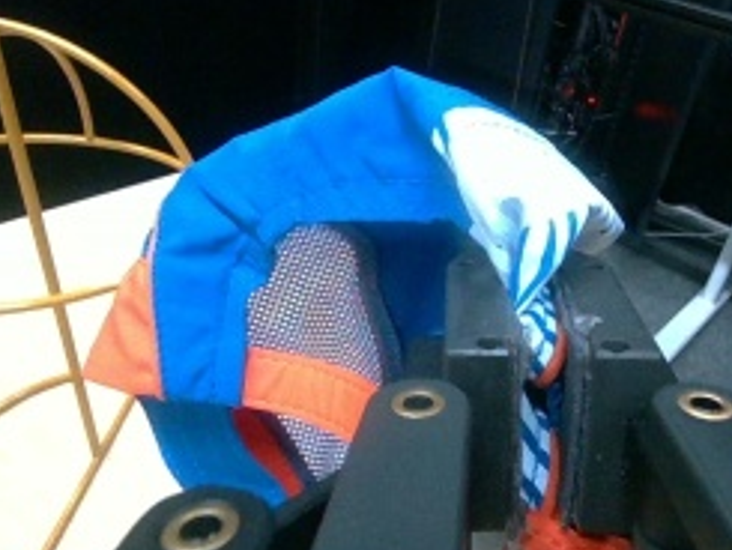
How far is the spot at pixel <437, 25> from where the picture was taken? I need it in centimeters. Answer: Its depth is about 142.1 centimeters.
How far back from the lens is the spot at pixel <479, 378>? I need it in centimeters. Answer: 7.5 centimeters.
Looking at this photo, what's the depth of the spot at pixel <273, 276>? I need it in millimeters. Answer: Looks like 117 millimeters.
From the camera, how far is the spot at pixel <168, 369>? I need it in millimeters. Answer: 105 millimeters.
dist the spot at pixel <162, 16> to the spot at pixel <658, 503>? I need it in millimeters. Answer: It comes to 1452 millimeters.
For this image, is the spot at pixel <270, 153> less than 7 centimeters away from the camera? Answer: nope
